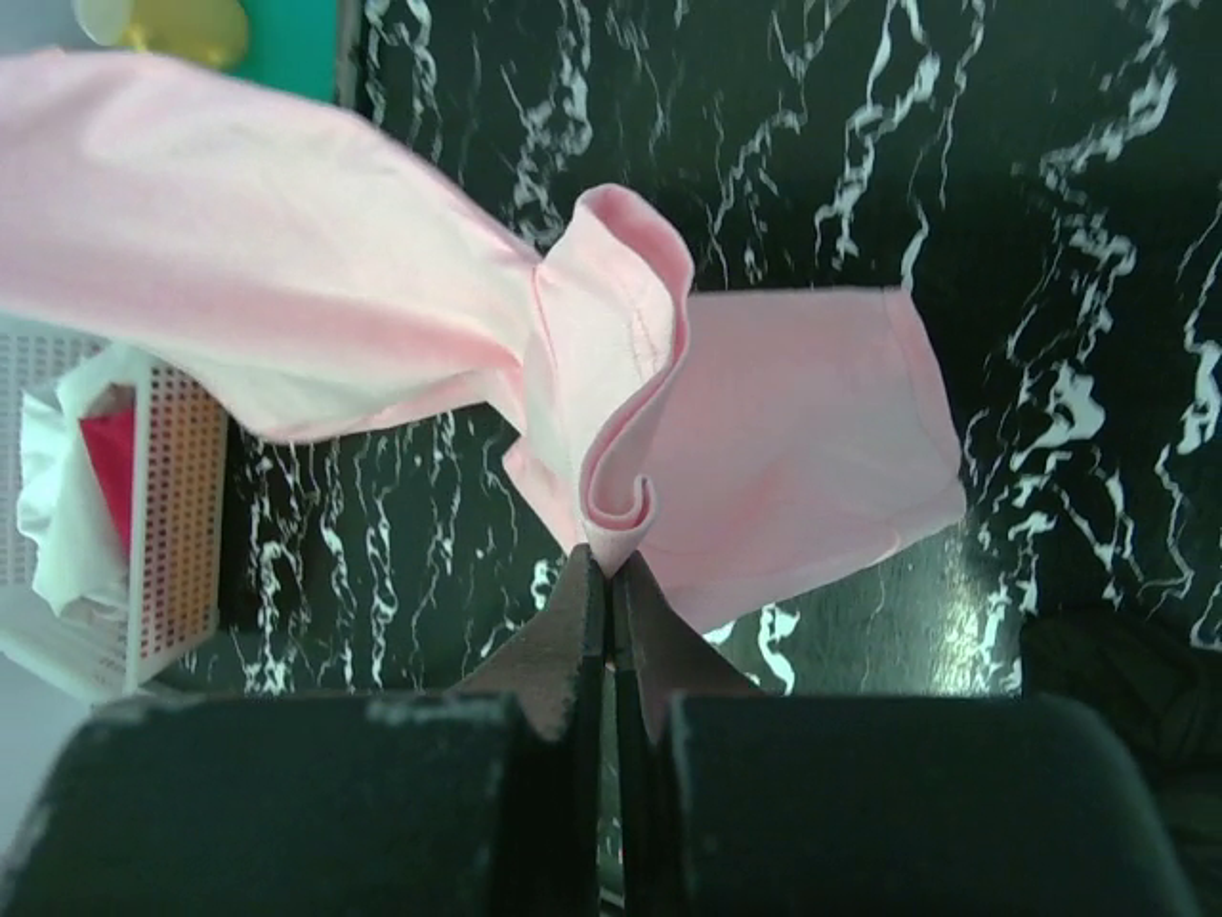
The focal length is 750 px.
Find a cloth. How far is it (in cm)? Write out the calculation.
Position in the image: (65, 520)
Endpoints: (66, 618), (85, 361)
Apparent span = √((85 − 66)² + (618 − 361)²) = 258 px
True span ≈ 21.3 cm
Distance from the camera = focal length × true span ÷ apparent span = 750 × 21.3 ÷ 258 = 61.9 cm
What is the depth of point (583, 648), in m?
0.093
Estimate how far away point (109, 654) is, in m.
0.689
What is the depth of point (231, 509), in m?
0.696
